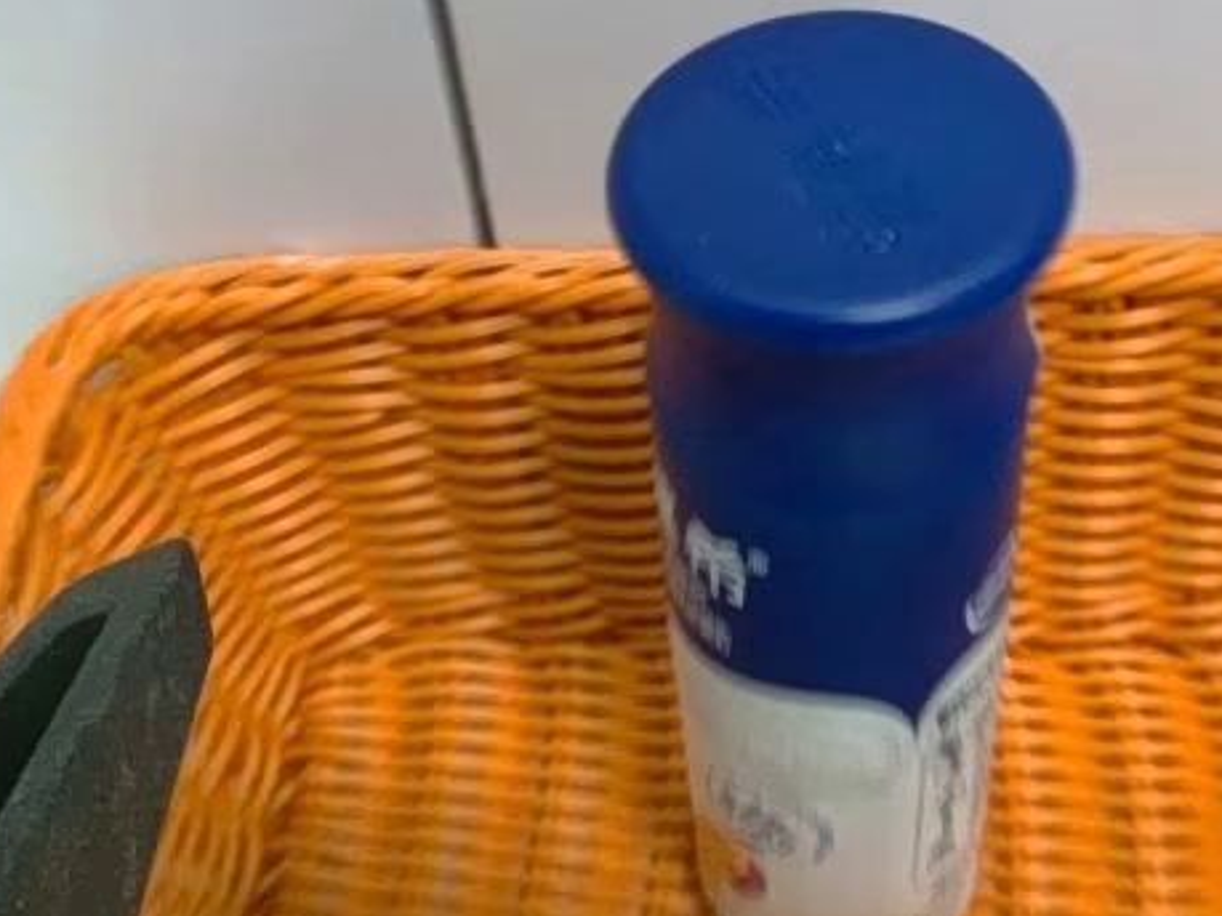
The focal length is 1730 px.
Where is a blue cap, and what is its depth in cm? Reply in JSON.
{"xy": [837, 161], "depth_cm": 19.1}
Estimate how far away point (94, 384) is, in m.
0.324
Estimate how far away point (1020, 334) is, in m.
0.202
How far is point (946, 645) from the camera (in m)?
0.233
